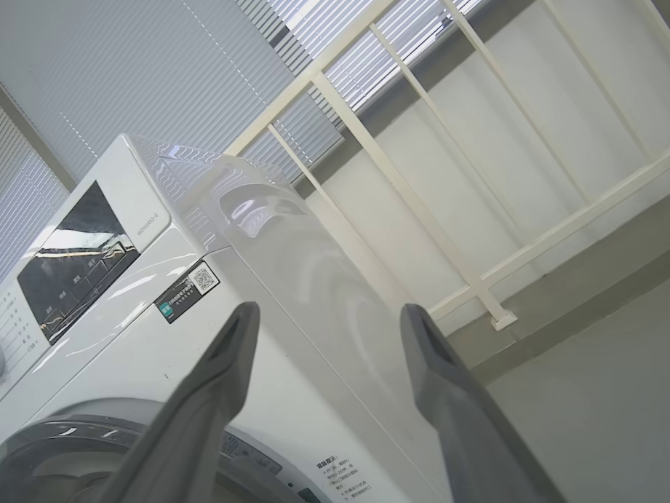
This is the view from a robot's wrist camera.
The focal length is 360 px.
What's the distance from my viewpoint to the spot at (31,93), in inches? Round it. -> Roughly 47 in.
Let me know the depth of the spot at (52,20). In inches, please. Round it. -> Depth: 44 in.
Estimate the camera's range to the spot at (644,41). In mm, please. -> 927 mm or so.
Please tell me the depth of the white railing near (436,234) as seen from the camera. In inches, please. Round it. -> The camera is 42 in from the white railing near (436,234).
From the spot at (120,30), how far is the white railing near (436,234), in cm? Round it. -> Best guess: 117 cm.
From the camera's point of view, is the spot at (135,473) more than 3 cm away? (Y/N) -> Y
